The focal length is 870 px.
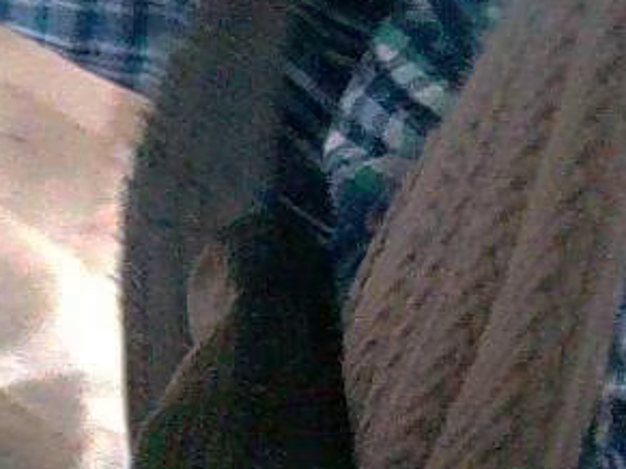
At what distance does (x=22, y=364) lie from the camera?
0.758 m

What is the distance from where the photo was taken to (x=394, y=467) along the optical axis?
67mm

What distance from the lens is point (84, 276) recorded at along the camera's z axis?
80.5 centimetres

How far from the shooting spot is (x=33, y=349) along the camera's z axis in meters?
0.765

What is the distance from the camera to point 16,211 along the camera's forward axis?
2.686ft

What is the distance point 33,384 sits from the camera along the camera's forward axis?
753 millimetres

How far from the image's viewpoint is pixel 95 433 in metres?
0.745

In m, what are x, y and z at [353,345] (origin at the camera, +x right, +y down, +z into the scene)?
(0.003, 0.009, 0.074)

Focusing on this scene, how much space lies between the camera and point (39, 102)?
34.44 inches

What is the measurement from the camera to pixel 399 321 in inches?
2.86
